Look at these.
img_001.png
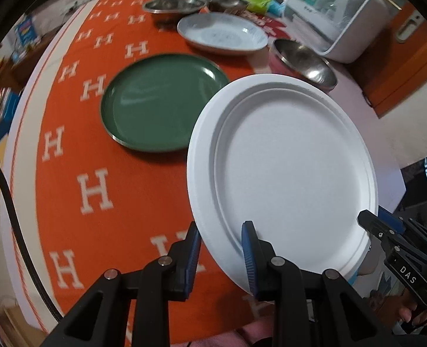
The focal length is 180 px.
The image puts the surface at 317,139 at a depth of 175 millimeters.
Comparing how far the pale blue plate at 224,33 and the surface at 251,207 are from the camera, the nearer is the surface at 251,207.
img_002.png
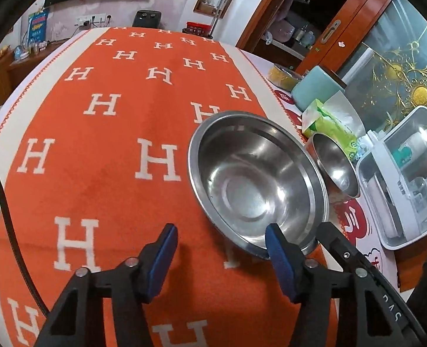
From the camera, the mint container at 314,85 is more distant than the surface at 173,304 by 234 millimeters.
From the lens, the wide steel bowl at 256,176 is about 201 millimeters away.
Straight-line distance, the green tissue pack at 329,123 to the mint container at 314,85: 128 millimeters.
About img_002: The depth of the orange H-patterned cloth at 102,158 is 153 millimeters.
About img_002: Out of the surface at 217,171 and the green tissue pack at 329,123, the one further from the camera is the green tissue pack at 329,123.
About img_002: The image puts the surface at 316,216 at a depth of 155 millimeters.
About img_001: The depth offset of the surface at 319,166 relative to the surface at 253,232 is 62 millimeters.
